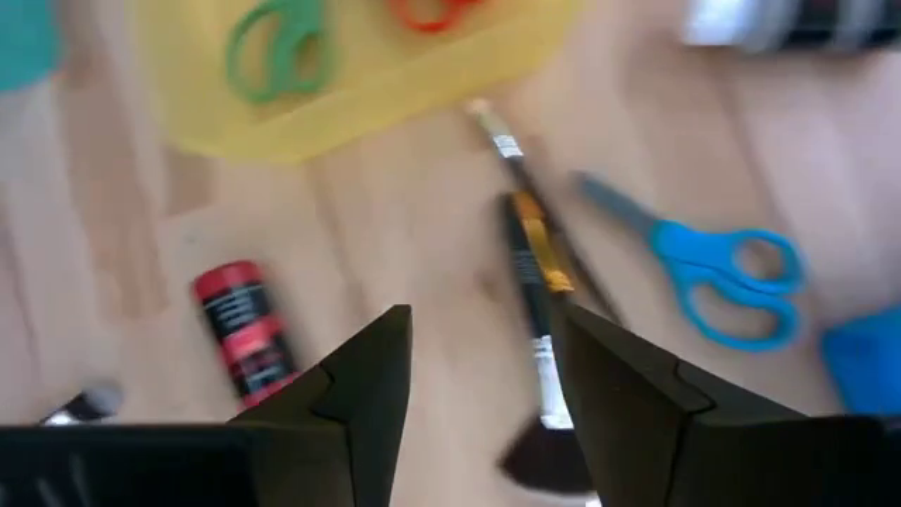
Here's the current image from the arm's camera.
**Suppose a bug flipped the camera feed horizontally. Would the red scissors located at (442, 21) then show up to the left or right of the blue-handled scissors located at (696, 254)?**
Right.

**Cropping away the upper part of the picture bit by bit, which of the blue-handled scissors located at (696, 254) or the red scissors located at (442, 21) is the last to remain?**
The blue-handled scissors.

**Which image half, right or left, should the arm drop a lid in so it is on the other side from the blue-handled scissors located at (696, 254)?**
Left.

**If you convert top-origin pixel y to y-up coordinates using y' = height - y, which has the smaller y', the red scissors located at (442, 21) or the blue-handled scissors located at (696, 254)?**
The blue-handled scissors.

